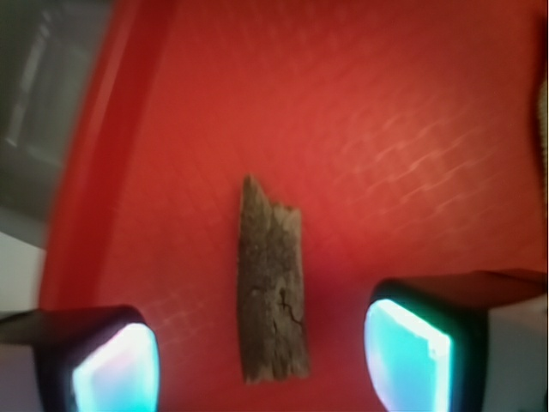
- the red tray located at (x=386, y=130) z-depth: 10.2 centimeters
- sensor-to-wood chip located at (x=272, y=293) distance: 9.3 centimeters
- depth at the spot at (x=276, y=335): 9.3 centimeters
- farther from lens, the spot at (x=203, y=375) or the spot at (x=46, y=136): The spot at (x=46, y=136)
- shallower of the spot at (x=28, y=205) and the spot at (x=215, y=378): The spot at (x=215, y=378)
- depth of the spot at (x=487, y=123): 9.5 centimeters
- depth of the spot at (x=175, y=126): 11.5 centimeters
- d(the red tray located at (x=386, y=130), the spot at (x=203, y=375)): 11.7 centimeters
